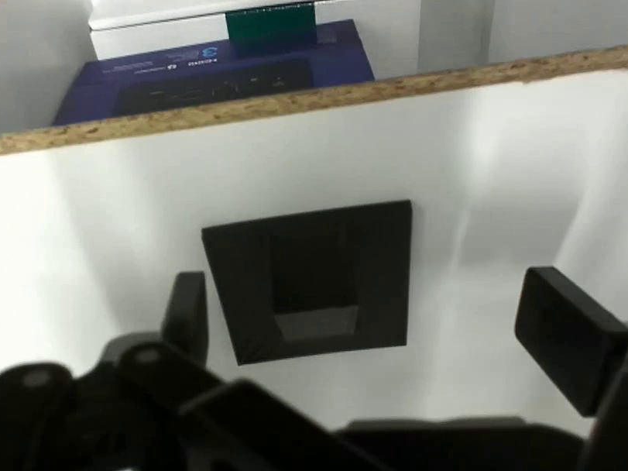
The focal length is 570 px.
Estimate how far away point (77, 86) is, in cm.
34.0
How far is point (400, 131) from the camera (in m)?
0.159
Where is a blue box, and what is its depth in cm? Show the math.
Position in the image: (222, 70)
Edges: (68, 91), (363, 49)
Size in the image = sqrt((363 - 68)^2 + (91 - 49)^2) = 298 px
Actual size ≈ 17.3 cm
Distance from the camera = focal length * actual size / size in the image = 570 * 17.3 / 298 = 33.1 cm
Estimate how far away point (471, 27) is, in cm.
42.3
